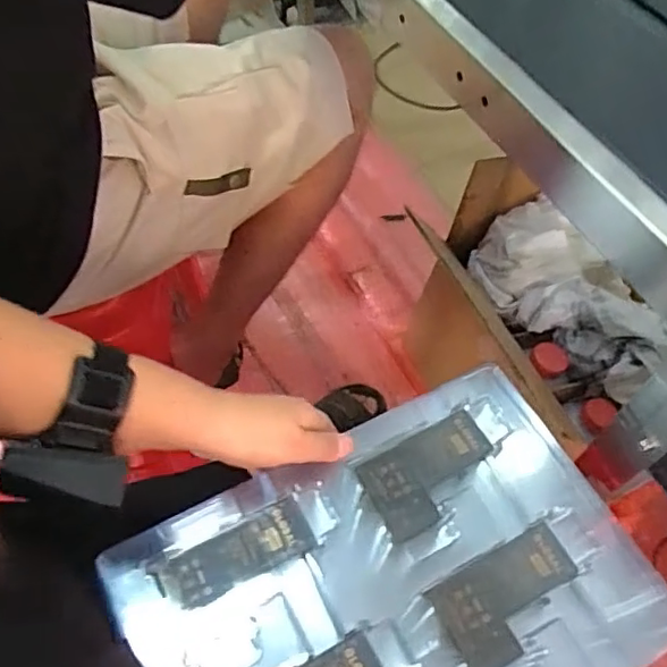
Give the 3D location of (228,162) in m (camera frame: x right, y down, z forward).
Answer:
(-0.108, -0.176, 0.676)

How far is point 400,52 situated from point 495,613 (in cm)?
169.3

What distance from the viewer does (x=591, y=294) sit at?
928 millimetres

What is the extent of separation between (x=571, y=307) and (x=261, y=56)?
20.83 inches

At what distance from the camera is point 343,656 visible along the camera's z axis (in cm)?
42.0

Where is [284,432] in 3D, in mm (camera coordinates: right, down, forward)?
(-33, 66, 438)

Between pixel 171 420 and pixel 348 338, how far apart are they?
0.826 meters

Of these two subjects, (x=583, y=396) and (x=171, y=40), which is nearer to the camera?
(x=171, y=40)

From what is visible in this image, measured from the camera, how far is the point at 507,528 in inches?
18.48

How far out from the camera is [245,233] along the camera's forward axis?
2.696 ft

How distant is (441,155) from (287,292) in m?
0.511

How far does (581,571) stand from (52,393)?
1.205 ft

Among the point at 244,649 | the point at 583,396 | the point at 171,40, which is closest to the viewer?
the point at 244,649

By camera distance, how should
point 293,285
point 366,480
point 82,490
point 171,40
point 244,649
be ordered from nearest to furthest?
point 82,490 → point 244,649 → point 366,480 → point 171,40 → point 293,285

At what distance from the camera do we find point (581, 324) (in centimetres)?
92.3

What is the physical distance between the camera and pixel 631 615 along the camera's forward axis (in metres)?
0.442

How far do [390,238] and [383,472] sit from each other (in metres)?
0.929

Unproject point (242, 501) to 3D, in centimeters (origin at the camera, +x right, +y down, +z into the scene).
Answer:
(-6.5, 12.0, 46.7)

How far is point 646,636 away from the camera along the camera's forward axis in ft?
1.430

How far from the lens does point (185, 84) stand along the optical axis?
63.6cm

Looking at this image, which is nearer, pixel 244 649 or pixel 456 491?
pixel 244 649

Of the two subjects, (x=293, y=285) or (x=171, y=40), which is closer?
(x=171, y=40)

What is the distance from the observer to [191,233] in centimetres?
70.3
